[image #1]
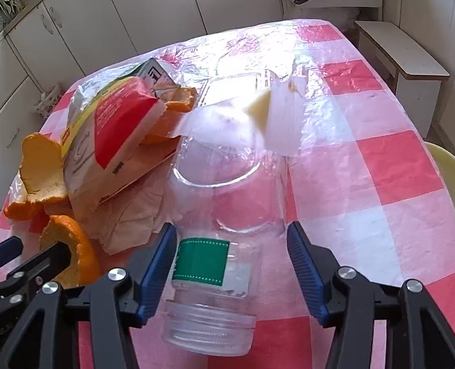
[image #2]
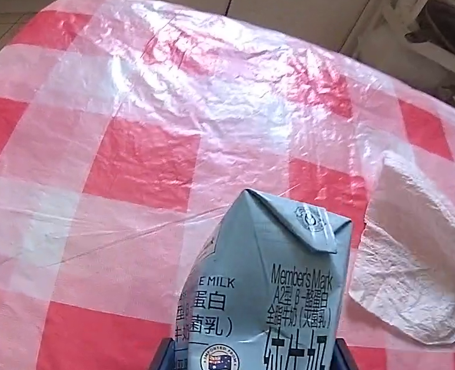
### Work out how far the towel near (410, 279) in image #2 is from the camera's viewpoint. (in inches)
7.4

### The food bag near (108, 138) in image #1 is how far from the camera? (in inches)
5.1

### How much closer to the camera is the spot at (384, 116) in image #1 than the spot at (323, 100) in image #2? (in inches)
4.2

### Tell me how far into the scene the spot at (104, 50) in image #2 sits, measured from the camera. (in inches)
9.4

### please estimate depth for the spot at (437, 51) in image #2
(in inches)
29.1

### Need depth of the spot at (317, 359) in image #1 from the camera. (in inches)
3.6

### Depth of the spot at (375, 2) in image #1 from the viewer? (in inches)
22.1

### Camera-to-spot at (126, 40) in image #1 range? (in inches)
37.2

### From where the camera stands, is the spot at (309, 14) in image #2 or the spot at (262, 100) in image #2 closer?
spot at (262, 100) in image #2

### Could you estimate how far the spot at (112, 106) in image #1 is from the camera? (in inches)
5.4

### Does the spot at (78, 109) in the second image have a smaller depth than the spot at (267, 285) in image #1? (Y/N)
N.

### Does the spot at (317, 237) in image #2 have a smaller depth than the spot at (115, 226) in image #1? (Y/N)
Y.

